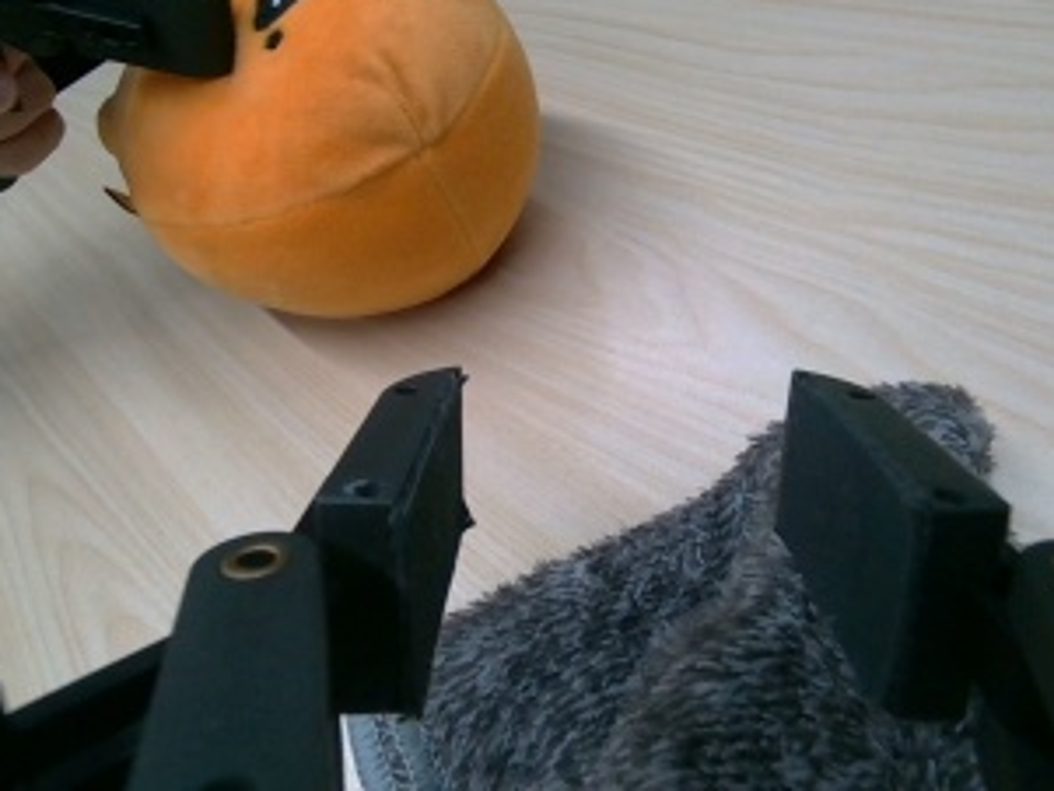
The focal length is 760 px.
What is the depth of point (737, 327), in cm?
21.4
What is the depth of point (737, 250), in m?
0.23
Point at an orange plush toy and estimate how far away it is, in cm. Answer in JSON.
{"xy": [330, 169], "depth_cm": 19.7}
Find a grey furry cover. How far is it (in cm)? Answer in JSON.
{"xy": [691, 680], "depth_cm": 11.8}
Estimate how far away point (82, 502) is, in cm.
25.1
